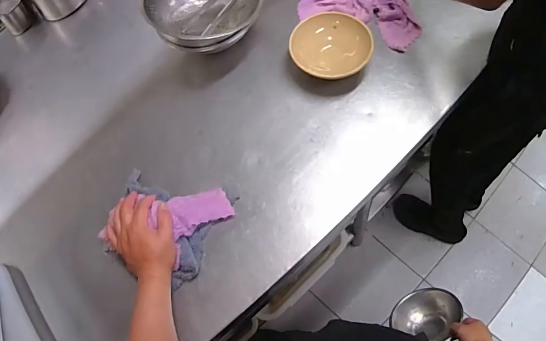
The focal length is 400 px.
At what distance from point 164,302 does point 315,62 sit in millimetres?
464

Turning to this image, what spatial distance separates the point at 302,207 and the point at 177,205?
0.648ft

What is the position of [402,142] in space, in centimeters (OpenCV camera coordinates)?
(21.5, -4.4, 63.9)

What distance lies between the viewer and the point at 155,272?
55.5 centimetres

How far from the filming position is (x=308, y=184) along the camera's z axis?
638 mm

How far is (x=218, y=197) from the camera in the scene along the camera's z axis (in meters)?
0.64

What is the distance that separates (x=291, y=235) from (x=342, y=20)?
1.278 ft

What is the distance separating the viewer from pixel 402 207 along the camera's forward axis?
4.692 ft

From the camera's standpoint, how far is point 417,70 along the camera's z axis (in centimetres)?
68.7

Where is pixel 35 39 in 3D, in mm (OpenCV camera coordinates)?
(-666, -312, 903)

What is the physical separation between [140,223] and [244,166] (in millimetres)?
199

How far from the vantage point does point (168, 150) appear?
0.70m

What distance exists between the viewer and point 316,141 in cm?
66.3

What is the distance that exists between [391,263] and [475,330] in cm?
76.8

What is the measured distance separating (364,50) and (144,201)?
17.87 inches

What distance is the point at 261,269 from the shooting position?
0.60m

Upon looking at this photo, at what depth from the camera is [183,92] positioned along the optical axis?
742 millimetres

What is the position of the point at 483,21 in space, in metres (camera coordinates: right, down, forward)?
(0.428, -0.298, 0.690)
